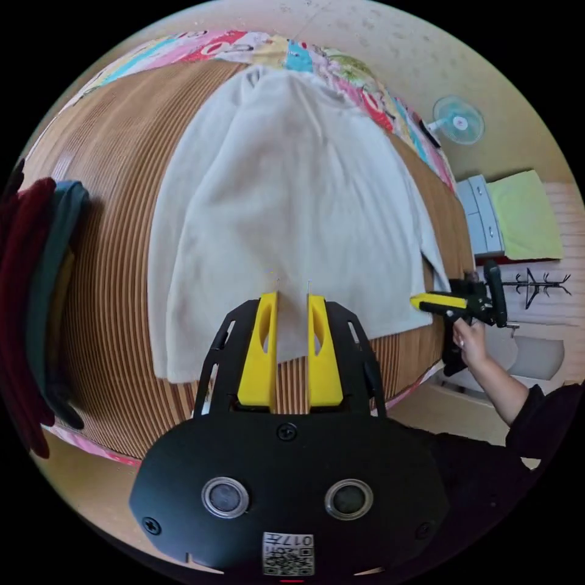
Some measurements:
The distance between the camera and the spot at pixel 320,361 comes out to eight centimetres.
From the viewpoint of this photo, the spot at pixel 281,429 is five centimetres away.
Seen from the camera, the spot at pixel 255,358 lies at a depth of eight centimetres.
